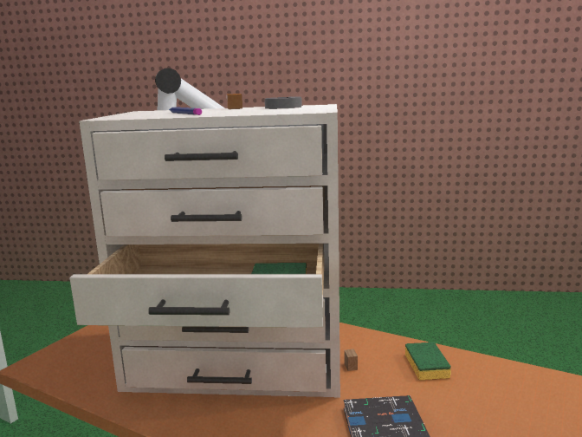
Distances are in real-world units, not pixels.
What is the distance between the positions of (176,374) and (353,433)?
0.340 meters

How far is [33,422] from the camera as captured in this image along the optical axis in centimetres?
212.6

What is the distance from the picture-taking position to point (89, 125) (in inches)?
32.88

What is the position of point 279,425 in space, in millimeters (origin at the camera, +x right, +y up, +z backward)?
(-20, -351, -863)

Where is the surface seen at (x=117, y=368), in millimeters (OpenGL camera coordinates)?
(-329, -283, -956)

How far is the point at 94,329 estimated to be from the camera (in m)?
1.224

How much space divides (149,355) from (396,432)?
0.452m

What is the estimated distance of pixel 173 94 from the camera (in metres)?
1.170

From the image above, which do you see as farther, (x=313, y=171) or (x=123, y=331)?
(x=123, y=331)

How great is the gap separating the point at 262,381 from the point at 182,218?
33.9 centimetres

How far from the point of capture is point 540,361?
2.461 m

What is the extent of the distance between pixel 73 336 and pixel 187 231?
537mm

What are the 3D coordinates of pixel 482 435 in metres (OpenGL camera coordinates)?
(0.309, -0.350, -0.826)

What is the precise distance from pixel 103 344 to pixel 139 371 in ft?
0.830

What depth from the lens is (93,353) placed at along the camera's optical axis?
1.113 meters

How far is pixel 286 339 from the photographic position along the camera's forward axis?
35.36 inches

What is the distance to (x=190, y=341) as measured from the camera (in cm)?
92.8

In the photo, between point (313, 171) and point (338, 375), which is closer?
point (313, 171)

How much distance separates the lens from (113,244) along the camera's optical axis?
36.30 inches

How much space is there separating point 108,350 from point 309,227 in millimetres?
589
